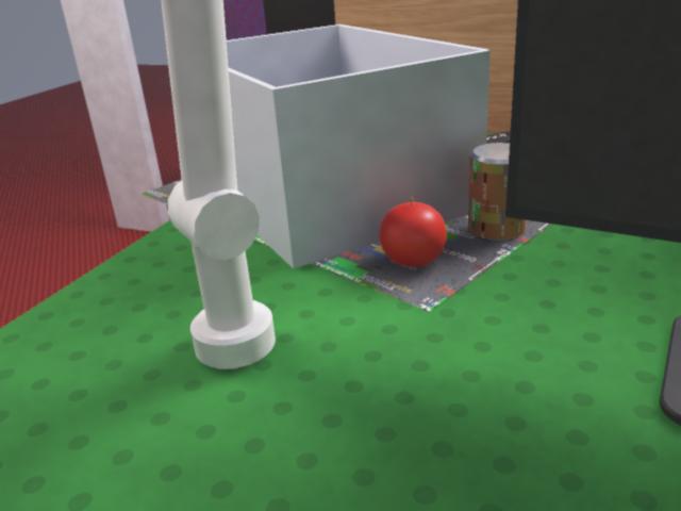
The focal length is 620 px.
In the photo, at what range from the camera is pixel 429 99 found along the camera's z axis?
775 millimetres

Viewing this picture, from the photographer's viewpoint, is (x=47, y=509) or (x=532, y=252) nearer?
(x=47, y=509)

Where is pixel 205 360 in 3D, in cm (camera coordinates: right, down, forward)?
(-13.0, 10.1, 60.1)

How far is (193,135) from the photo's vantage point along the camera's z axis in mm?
514

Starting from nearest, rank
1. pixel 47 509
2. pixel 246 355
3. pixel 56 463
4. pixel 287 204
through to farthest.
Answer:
pixel 47 509 → pixel 56 463 → pixel 246 355 → pixel 287 204

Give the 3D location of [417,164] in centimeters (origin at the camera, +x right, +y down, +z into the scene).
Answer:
(9.9, -11.7, 80.4)

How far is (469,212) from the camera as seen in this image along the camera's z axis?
2.665 ft

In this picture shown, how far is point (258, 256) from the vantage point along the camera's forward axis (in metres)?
0.81

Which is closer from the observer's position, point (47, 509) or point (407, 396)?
point (47, 509)

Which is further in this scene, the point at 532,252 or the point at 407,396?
the point at 532,252

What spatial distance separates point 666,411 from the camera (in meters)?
0.50

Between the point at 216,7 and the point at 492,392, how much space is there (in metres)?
0.39

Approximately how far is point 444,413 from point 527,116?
0.855 ft

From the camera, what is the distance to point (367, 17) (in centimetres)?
136.3

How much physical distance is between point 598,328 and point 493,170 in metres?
0.23

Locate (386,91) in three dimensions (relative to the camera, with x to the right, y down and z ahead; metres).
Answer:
(0.055, -0.195, 0.741)

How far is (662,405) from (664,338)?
11.1cm

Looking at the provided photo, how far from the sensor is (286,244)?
770 millimetres

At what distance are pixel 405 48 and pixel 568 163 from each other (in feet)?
1.58

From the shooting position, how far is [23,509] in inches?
18.37

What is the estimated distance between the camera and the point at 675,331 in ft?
1.94

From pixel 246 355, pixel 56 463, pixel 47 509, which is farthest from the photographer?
pixel 246 355

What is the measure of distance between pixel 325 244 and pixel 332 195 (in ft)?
0.21
